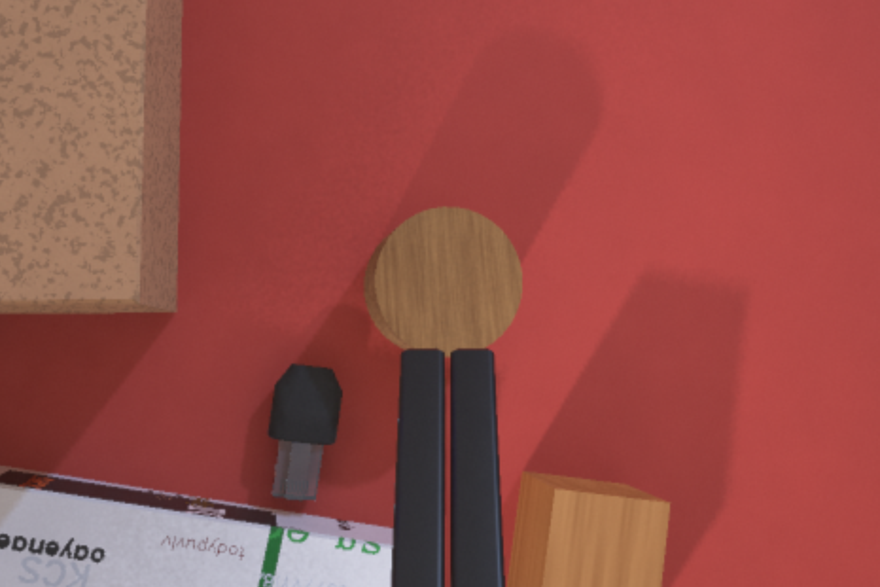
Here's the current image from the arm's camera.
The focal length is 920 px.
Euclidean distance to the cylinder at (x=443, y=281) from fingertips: 10.8 cm
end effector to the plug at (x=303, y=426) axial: 5.8 cm
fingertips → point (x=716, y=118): 18.9 cm
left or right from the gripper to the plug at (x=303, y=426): left
